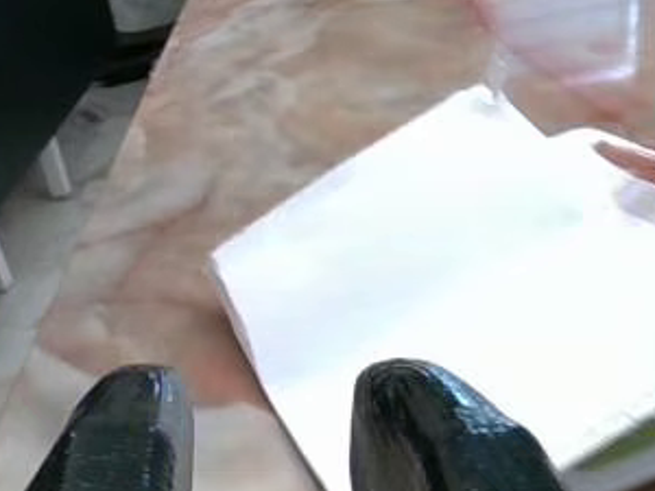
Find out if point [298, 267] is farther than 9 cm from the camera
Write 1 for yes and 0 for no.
1
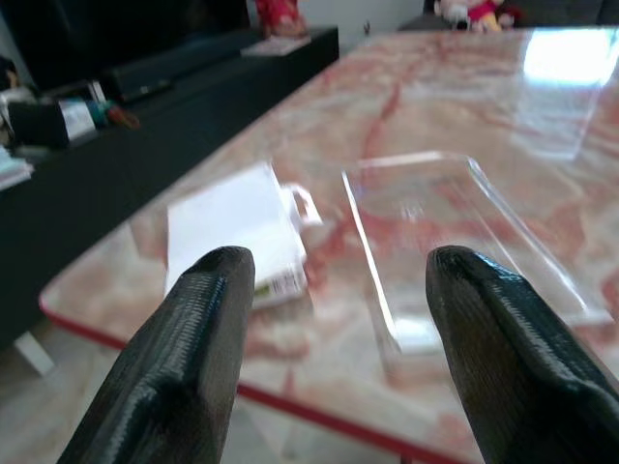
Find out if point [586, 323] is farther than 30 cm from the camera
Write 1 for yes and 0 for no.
0
